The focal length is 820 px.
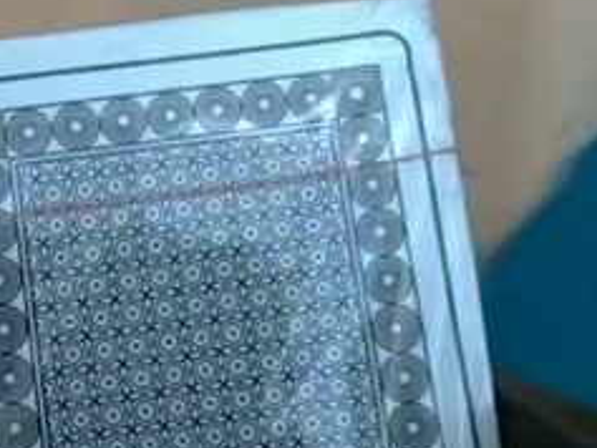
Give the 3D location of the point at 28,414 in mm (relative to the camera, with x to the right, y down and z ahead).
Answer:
(-28, 20, 80)

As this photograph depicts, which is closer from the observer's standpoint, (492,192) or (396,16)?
(396,16)

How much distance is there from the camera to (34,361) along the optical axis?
0.081 meters

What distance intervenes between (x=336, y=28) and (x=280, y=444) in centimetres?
4.7

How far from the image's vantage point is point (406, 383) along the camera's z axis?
91 millimetres

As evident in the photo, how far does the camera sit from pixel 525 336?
21.9 cm

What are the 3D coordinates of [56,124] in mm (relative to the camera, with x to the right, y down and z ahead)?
(-26, -11, 86)

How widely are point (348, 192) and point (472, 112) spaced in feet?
0.518

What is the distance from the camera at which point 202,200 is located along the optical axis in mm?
89

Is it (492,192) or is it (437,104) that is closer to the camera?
(437,104)

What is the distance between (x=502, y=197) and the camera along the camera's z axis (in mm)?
237

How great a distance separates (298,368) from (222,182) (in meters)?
0.022

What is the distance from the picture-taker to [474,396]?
10.0 cm

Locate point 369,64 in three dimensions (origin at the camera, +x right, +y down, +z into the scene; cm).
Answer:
(0.7, -1.8, 9.7)

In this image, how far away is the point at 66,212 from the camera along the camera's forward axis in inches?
3.32

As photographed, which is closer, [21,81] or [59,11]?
[21,81]

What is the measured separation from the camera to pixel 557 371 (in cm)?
22.2

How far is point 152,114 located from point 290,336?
0.028 m

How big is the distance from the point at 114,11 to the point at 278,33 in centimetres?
14.8

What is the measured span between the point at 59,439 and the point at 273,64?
0.156 feet

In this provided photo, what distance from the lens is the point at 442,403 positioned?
3.62 inches
